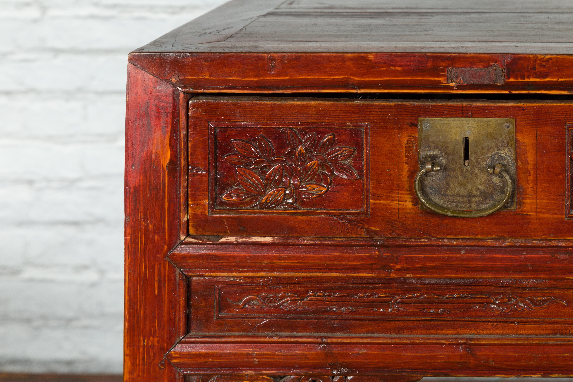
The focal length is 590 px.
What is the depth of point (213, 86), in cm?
51.0
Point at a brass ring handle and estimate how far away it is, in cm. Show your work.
Position in the image: (461, 213)
Edges: (413, 189), (509, 197)
Span in the image = √((509 − 413)² + (197 − 189)²) = 96 px
Real span ≈ 8.1 cm
Distance from the camera = focal length × real span ÷ span in the image = 590 × 8.1 ÷ 96 = 49.8 cm
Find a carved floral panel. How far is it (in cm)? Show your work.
Position in the image: (289, 169)
Edges: (216, 169), (364, 168)
Span in the image = √((364 − 216)² + (169 − 168)²) = 148 px
Real span ≈ 13.0 cm
Distance from the camera = focal length × real span ÷ span in the image = 590 × 13.0 ÷ 148 = 51.8 cm
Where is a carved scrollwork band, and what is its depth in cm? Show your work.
Position in the image: (394, 303)
Edges: (227, 298), (566, 303)
Span in the image = √((566 − 227)² + (303 − 298)²) = 339 px
Real span ≈ 30.6 cm
Distance from the camera = focal length × real span ÷ span in the image = 590 × 30.6 ÷ 339 = 53.3 cm
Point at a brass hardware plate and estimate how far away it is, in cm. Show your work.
Position in the image: (467, 160)
Edges: (437, 118), (502, 208)
Span in the image = √((502 − 437)² + (208 − 118)²) = 111 px
Real span ≈ 9.6 cm
Distance from the camera = focal length × real span ÷ span in the image = 590 × 9.6 ÷ 111 = 51.0 cm
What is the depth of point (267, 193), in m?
0.522
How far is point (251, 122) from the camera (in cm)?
51.8
